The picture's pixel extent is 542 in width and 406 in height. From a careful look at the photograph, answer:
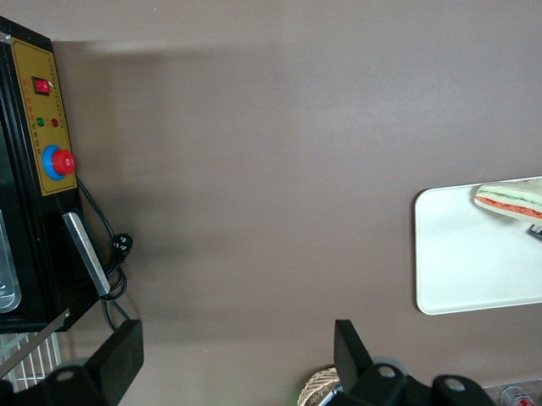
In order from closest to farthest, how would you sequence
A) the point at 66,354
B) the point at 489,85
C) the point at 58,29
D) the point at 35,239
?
the point at 35,239, the point at 58,29, the point at 489,85, the point at 66,354

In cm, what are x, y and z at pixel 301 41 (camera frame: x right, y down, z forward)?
(4.9, -28.3, 55.8)

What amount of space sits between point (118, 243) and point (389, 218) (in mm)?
501

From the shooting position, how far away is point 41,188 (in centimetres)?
47.6

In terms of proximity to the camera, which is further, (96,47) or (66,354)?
(66,354)

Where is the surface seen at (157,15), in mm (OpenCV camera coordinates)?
(-192, -320, 543)

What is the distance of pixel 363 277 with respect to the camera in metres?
0.648

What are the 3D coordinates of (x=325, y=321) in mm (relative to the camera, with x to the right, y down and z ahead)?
(106, 232, 664)

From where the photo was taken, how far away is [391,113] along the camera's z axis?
0.585 m

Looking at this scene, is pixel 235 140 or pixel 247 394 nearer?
pixel 235 140

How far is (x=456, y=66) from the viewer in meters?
0.575

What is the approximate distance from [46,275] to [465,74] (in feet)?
2.487

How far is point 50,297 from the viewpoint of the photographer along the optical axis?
0.480 meters

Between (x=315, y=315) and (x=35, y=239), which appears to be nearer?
(x=35, y=239)

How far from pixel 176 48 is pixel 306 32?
0.223 metres

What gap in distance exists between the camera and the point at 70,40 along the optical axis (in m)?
0.542

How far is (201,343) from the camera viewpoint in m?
0.662

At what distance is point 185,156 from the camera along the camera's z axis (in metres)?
0.587

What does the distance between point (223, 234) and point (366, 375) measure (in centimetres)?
53.9

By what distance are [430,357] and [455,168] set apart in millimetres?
398

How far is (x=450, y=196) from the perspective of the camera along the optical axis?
615 mm

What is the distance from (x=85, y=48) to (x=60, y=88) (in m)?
0.079

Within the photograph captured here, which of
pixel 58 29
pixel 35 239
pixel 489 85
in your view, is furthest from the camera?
pixel 489 85
